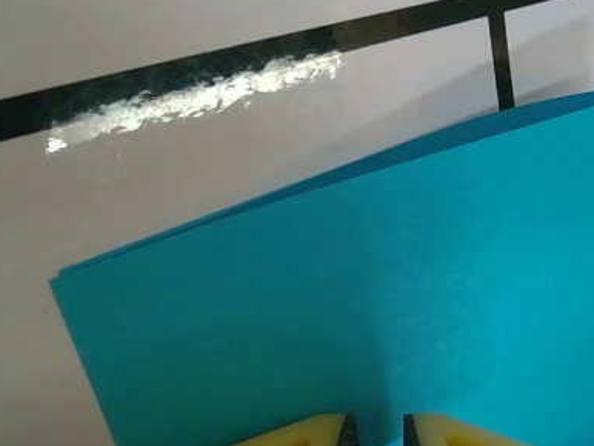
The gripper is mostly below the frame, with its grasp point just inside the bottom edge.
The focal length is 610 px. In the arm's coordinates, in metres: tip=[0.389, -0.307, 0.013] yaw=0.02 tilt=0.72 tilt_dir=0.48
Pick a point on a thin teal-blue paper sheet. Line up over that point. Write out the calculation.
Thin teal-blue paper sheet: at (453, 272)
Spot straight below the gripper: (375, 438)
Error right in the picture: about 0.013 m
Error up in the picture: about 0.026 m
Picture right, in the arm's axes = (cos(yaw), sin(yaw)) = (cos(0.02), sin(0.02)) = (1.000, 0.020)
Picture up, in the arm's axes = (-sin(yaw), cos(yaw)) = (-0.020, 1.000)
Move = error right * picture right + error up * picture up = 0.013 * (1.000, 0.020) + 0.026 * (-0.020, 1.000) = (0.012, 0.026) m
New position = tip + move = (0.389, -0.307) + (0.012, 0.026) = (0.401, -0.281) m
Distance to move = sqrt(0.012^2 + 0.026^2) = 0.029 m
Lined up before the move (within 0.02 m)? 0.029 >= 0.02, so no
